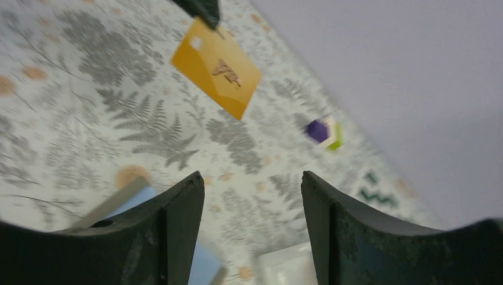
From the image, estimate how long the tan credit card at 210,59 really is. Use m.
=> The object referred to as the tan credit card at 210,59 is roughly 0.075 meters long.
distance from camera to the tan credit card at 210,59, in m?
=> The tan credit card at 210,59 sits 0.203 meters from the camera.
